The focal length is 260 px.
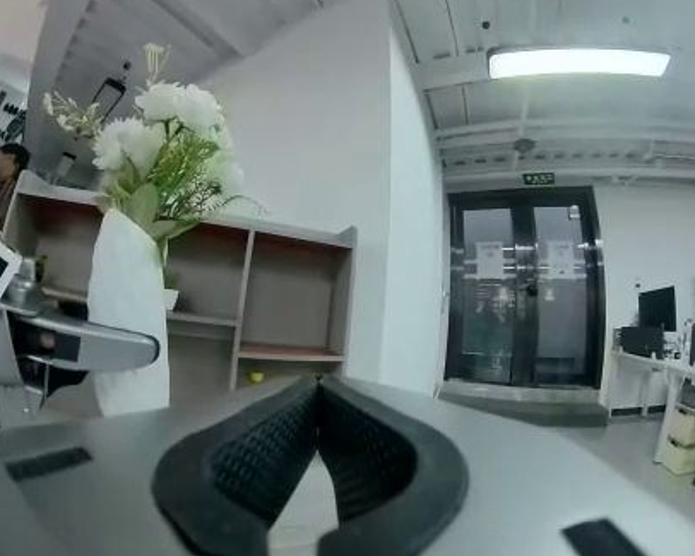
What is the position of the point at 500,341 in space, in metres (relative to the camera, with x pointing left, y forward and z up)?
(-1.819, 2.861, -0.770)

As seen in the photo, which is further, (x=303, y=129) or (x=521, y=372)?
(x=521, y=372)

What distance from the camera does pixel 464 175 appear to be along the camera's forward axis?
279.5cm

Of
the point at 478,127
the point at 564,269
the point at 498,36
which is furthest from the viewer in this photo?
the point at 564,269

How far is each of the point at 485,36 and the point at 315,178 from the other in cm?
168.4

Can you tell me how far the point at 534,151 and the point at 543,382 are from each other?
2.63 meters

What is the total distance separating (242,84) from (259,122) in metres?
0.50

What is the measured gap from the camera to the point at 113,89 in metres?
1.27

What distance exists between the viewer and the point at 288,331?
0.71m

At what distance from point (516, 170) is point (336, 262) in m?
2.83

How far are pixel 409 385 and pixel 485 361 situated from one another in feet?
7.51

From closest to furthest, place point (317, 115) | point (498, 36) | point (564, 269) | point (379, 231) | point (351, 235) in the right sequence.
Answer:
1. point (351, 235)
2. point (379, 231)
3. point (317, 115)
4. point (498, 36)
5. point (564, 269)

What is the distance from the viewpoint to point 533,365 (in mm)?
2665

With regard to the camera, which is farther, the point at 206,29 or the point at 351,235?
the point at 206,29

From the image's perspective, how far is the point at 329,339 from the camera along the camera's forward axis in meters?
0.72

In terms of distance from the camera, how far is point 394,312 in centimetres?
82.9

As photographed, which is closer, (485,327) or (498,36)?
(498,36)

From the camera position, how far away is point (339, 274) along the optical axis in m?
0.72

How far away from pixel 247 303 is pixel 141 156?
0.53 metres

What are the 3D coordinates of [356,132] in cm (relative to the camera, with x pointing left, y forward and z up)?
(-4.2, 85.8, 52.9)

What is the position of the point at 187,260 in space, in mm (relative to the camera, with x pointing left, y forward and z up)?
(408, 588, 38)

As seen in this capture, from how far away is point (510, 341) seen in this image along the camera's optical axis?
2812 mm

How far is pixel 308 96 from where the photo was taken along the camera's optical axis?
99.7 cm
